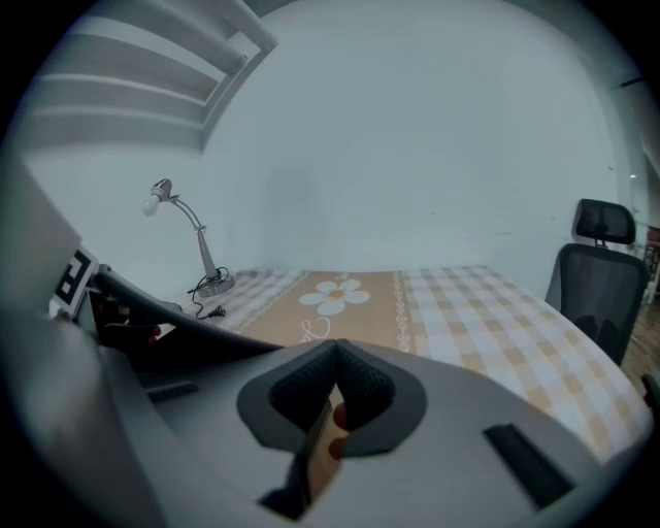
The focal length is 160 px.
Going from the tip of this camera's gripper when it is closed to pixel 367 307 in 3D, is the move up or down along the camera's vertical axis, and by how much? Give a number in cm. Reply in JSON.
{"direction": "down", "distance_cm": 4.4}

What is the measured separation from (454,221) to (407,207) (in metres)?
0.158

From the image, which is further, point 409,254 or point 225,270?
point 225,270

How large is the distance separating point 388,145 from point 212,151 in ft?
2.752

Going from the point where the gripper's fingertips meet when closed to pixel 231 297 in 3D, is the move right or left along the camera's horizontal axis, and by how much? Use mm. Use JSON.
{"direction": "left", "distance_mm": 328}

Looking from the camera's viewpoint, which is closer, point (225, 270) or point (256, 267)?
point (225, 270)

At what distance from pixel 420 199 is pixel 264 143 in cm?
61.4

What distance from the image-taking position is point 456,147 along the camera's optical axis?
33.9cm

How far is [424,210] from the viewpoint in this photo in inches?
16.87

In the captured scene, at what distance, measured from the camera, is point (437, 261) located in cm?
45.7

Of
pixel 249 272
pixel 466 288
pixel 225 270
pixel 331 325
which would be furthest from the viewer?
pixel 249 272

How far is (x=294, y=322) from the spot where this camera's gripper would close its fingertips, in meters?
0.217

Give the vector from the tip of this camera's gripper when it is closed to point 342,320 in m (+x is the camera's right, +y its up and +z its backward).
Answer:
(0.023, -0.059, -0.181)

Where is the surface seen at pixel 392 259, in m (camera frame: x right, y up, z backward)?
(0.193, 0.010, -0.499)

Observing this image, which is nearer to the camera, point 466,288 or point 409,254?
point 466,288

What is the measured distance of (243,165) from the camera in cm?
55.0

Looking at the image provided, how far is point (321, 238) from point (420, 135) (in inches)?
18.66

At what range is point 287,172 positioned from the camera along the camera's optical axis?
20.11 inches

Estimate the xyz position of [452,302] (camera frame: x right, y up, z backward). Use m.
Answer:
(0.248, -0.085, -0.276)

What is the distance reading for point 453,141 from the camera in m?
0.336

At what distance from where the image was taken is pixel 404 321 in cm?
25.6

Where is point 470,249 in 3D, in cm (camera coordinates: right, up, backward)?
(45.0, 4.4, -41.4)

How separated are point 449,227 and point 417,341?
39.5cm

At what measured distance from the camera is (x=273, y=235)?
601 millimetres

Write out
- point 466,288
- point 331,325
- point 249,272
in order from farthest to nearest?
point 249,272 > point 466,288 > point 331,325

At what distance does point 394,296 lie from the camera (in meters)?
0.344

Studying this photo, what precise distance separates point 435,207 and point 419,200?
5.7 cm
